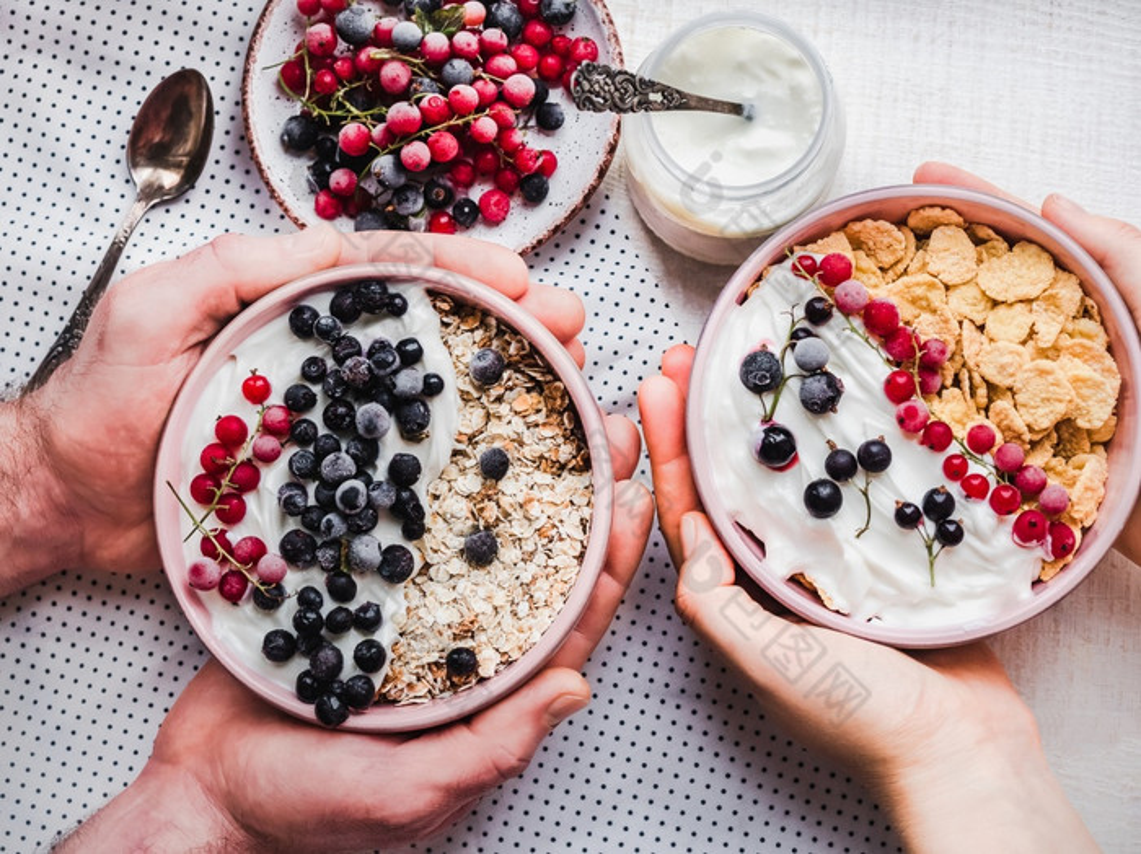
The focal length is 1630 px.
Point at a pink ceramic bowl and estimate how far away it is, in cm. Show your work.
Location: (181, 476)
Edges: (230, 323), (543, 665)
Span in pixels = √((543 - 230)² + (665 - 323)²) = 464 px
Physical span ≈ 15.3 cm
Distance = focal length · physical span / span in pixels = 1630 · 15.3 / 464 = 53.7 cm
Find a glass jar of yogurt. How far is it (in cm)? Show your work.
Location: (734, 152)
Edges: (688, 253), (779, 22)
Span in pixels = √((779 - 688)² + (253 - 22)²) = 248 px
Physical span ≈ 8.7 cm
Distance = focal length · physical span / span in pixels = 1630 · 8.7 / 248 = 57.2 cm
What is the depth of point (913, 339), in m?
0.532
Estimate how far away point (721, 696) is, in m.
0.598
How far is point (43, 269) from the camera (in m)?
0.615
